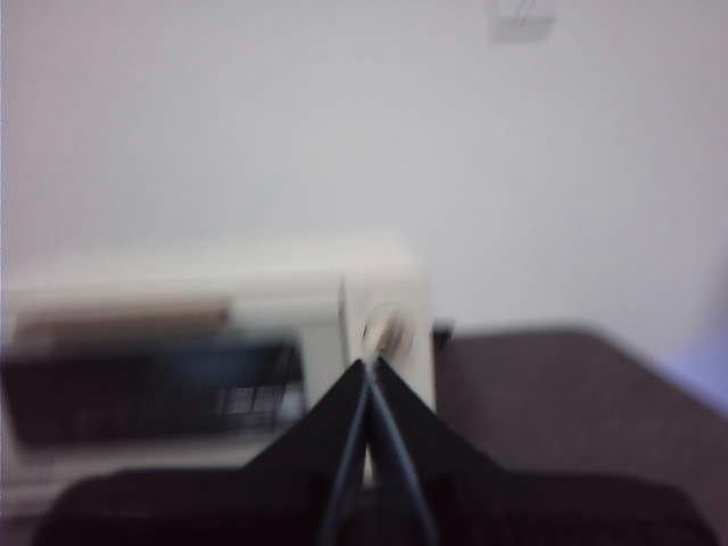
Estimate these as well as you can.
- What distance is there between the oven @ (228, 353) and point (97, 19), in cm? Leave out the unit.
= 53.2
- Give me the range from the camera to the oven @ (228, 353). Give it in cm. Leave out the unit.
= 38.0
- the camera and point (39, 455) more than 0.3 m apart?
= Yes.
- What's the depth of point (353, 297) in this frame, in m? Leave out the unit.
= 0.372
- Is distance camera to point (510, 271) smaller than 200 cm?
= Yes.
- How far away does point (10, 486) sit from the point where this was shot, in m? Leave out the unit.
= 0.394
